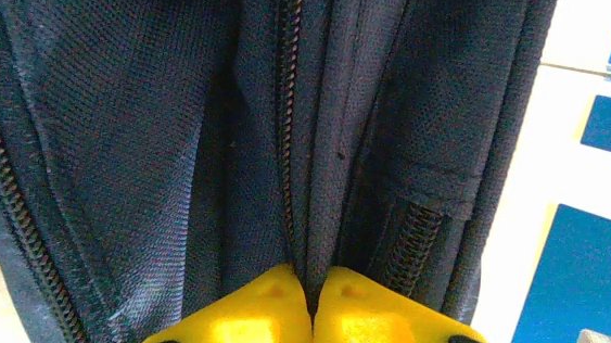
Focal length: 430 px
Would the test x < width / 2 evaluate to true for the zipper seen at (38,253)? yes
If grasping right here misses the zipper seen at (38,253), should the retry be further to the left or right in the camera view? left
